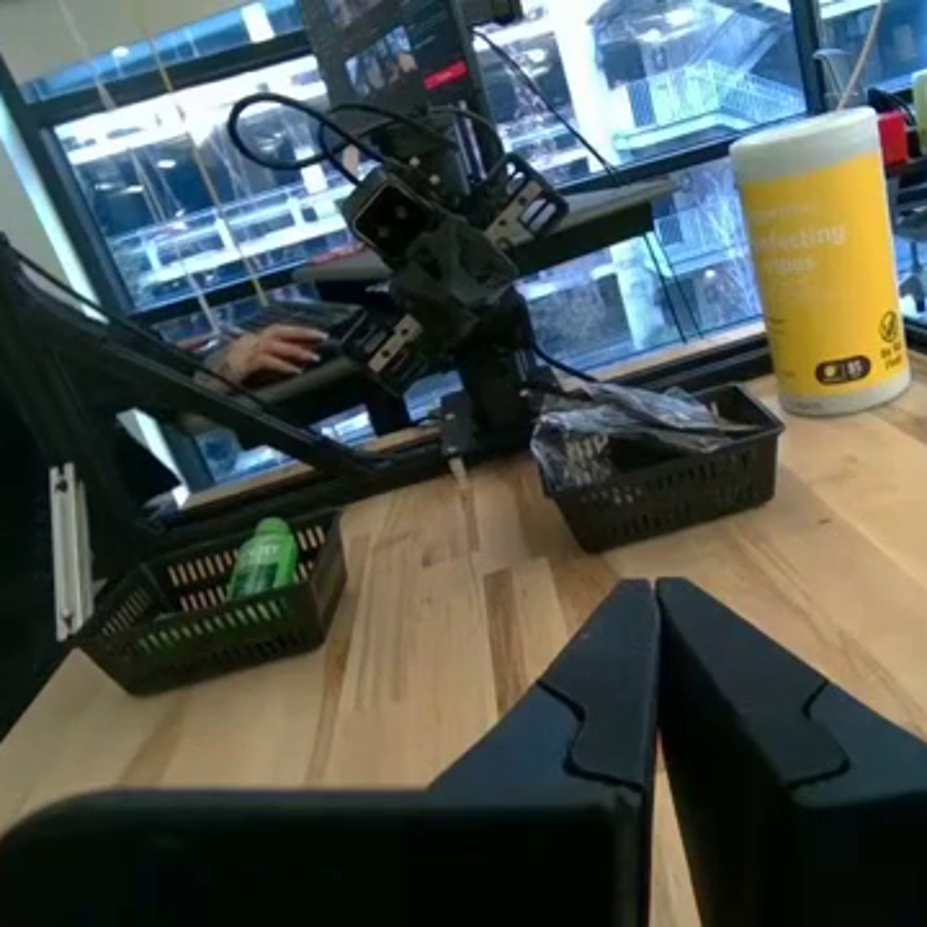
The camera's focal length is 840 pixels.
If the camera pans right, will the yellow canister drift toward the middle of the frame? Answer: yes
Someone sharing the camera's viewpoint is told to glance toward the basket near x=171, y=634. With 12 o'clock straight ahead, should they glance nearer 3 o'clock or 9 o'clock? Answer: 9 o'clock
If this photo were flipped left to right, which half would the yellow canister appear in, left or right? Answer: left
